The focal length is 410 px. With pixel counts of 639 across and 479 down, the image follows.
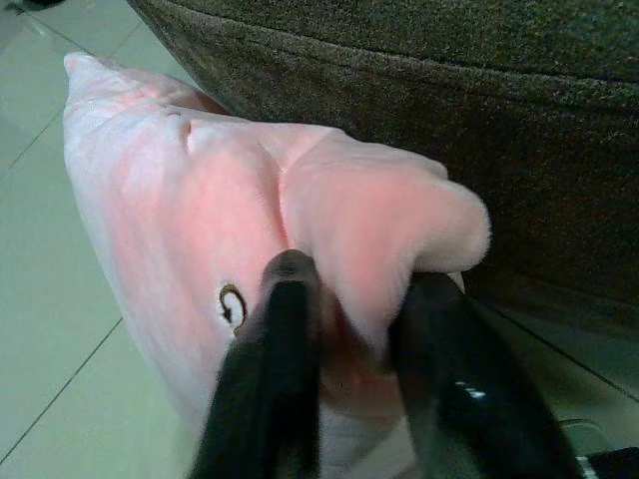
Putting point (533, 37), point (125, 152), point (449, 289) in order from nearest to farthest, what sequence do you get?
point (449, 289), point (533, 37), point (125, 152)

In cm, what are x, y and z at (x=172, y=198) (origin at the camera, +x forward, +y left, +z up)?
(13.7, 5.0, 1.3)

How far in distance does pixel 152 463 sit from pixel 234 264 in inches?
16.85

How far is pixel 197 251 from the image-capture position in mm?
125

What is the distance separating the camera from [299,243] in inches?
3.91

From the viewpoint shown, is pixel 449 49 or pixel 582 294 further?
pixel 582 294

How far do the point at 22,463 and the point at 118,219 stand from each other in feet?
1.643

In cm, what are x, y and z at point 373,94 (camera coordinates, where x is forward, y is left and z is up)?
(12.7, -1.7, 4.4)

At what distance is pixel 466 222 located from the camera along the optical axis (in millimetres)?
76

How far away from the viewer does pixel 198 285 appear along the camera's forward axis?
0.130 metres

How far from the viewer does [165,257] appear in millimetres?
147

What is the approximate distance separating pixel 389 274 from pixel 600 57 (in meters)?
0.068

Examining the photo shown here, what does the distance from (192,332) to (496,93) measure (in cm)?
11.9

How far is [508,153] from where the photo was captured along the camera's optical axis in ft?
0.387

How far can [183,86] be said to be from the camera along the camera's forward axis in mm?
227

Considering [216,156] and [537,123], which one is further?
[216,156]

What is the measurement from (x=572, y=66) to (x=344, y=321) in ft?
0.254

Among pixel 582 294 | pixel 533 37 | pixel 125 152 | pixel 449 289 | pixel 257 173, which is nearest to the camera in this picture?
pixel 449 289

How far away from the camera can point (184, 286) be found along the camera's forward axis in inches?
5.46

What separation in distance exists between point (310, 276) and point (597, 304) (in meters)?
0.219

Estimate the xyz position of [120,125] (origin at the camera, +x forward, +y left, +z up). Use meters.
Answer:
(0.195, 0.097, 0.053)

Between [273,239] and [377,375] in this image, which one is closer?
[377,375]

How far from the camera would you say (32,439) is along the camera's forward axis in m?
0.501
